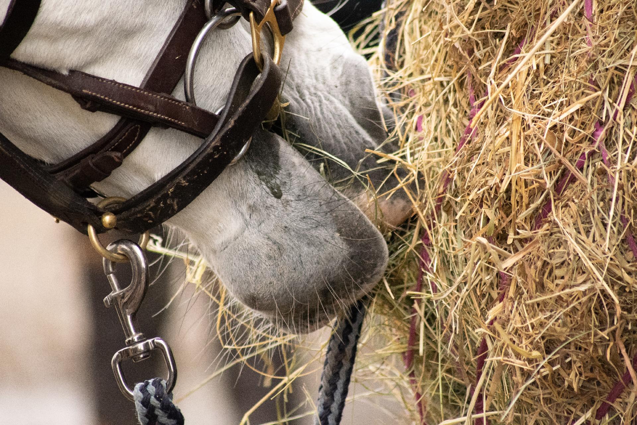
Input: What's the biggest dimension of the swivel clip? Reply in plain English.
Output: It comes to about 10.4 cm.
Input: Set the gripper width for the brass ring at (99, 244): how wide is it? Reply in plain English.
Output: It measures about 4.3 cm.
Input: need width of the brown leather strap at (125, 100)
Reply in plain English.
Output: Just about 1.9 cm.
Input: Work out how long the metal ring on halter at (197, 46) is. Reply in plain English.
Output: I'd say 6.4 cm.
